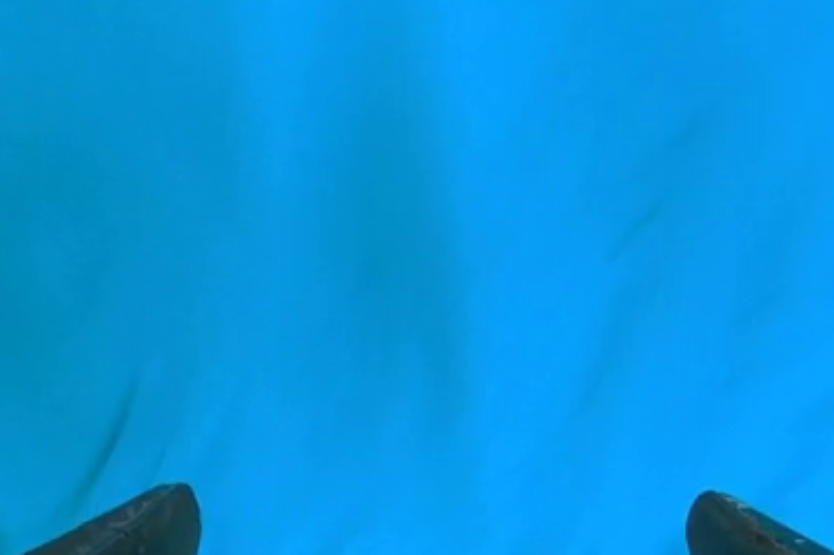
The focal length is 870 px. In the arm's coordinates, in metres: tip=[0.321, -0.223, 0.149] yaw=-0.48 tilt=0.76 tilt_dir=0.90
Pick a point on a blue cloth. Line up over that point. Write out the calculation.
Blue cloth: at (458, 218)
Where the gripper would land: (372, 412)
Offset right in the image ~ 0.027 m
Offset up in the image ~ 0.063 m
Image right, in the arm's axes = (cos(yaw), sin(yaw)) = (cos(-0.48), sin(-0.48)) = (0.887, -0.462)
Image up, in the arm's axes = (-sin(yaw), cos(yaw)) = (0.462, 0.887)
Move = offset right * image right + offset up * image up = 0.027 * (0.887, -0.462) + 0.063 * (0.462, 0.887) = (0.053, 0.043) m
Goal = tip + move = (0.321, -0.223) + (0.053, 0.043) = (0.374, -0.180) m
Distance to move = sqrt(0.053**2 + 0.043**2) = 0.068 m
Already lined up (within 0.02 m)? 0.068 >= 0.02, so no
